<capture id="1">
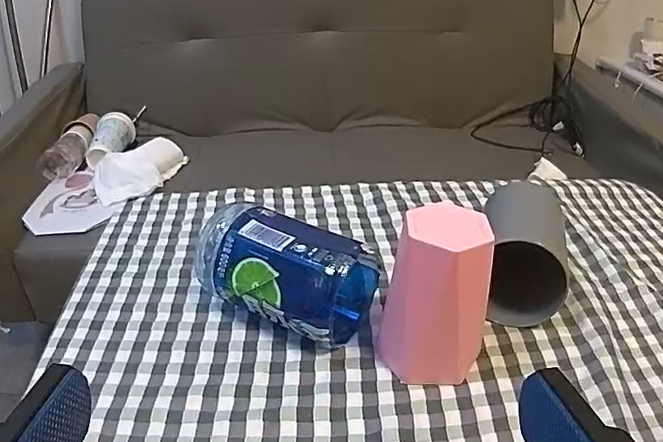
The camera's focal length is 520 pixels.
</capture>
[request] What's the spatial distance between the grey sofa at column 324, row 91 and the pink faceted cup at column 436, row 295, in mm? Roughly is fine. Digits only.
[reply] 976
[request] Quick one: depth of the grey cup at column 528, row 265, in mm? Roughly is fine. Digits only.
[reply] 374
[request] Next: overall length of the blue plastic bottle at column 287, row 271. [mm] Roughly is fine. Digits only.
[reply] 120
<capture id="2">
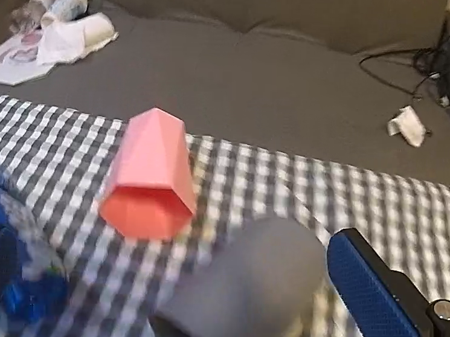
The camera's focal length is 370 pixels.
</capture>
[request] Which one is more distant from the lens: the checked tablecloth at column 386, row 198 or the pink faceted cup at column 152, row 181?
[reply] checked tablecloth
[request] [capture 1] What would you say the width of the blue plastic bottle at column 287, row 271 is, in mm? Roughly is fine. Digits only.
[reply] 66
